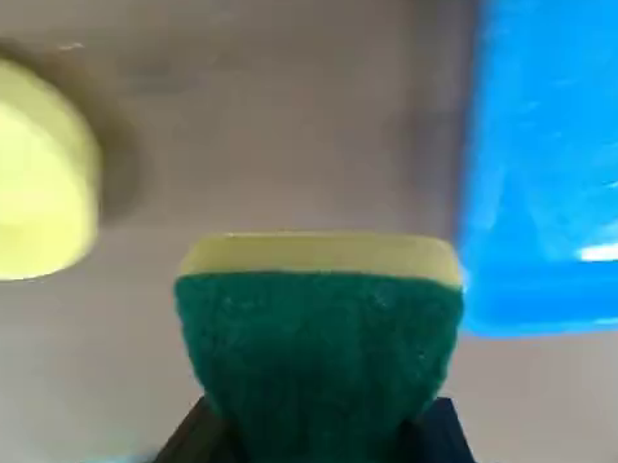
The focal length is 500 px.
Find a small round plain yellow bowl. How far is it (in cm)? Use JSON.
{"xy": [10, 214], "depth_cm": 25.8}
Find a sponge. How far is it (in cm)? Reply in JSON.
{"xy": [321, 336], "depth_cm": 10.7}
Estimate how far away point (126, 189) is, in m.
0.285
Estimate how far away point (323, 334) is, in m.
0.107
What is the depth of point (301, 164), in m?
0.280
